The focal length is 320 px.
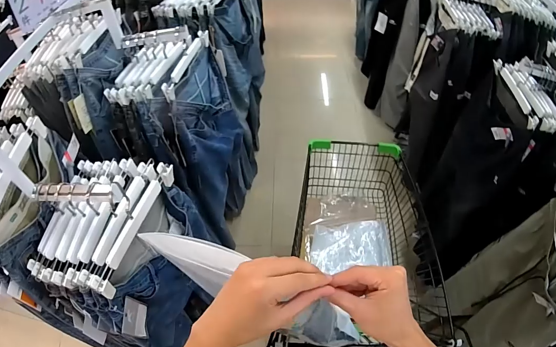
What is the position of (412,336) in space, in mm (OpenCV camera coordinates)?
(161, 184, 318)

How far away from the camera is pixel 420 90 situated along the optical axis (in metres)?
1.415

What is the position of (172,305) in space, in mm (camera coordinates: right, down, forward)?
(-288, 362, 802)

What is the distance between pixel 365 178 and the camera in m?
1.342

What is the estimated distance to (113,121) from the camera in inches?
34.80

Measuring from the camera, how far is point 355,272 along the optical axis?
33.8cm

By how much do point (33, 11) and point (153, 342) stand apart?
0.988 meters

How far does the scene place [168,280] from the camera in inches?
30.00

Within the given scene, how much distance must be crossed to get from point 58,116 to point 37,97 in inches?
3.98

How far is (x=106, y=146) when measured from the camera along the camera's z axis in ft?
3.033

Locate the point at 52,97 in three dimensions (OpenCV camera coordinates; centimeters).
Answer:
(-68.0, -25.4, 79.8)

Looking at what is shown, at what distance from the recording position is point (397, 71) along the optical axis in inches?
75.34

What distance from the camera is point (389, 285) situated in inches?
12.50

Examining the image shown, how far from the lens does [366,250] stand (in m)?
1.260

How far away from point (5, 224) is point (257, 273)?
1.763ft
